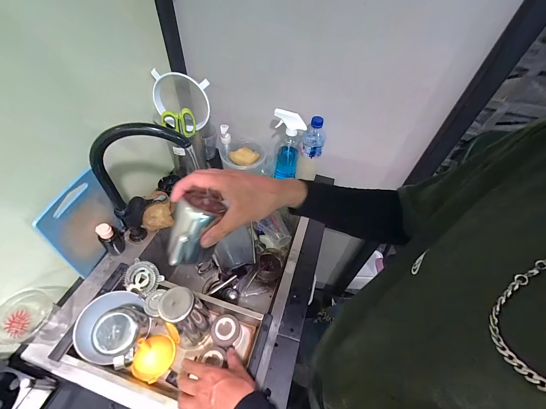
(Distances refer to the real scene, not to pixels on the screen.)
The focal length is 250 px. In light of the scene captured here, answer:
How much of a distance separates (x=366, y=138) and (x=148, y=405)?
2.555 ft

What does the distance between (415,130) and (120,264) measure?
842 millimetres

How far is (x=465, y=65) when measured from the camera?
1.843 feet

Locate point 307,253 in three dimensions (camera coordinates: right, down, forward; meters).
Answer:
(0.090, 0.129, 0.650)

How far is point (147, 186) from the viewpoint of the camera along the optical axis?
2.290 ft

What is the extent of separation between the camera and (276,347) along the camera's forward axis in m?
0.51

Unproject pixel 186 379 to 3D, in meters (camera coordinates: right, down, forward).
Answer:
(-0.147, 0.297, 0.416)

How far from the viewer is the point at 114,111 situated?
1.828 feet

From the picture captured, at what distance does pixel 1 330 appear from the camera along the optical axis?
1.414 ft

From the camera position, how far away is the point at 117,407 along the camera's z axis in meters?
0.42

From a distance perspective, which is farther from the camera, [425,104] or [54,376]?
[425,104]

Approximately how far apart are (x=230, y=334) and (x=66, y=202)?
388 millimetres

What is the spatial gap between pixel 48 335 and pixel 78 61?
0.54 metres

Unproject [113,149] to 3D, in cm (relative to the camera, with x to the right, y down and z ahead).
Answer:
(-35.5, -12.4, 55.0)

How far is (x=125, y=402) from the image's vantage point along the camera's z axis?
1.412ft

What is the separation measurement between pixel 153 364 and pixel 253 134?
643mm

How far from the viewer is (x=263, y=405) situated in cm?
35.8

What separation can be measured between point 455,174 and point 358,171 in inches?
19.88

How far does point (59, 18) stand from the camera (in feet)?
1.44

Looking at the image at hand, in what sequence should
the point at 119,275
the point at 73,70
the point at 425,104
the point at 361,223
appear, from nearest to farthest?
the point at 361,223, the point at 73,70, the point at 119,275, the point at 425,104

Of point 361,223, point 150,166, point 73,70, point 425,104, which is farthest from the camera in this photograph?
point 150,166

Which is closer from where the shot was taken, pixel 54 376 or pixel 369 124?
pixel 54 376
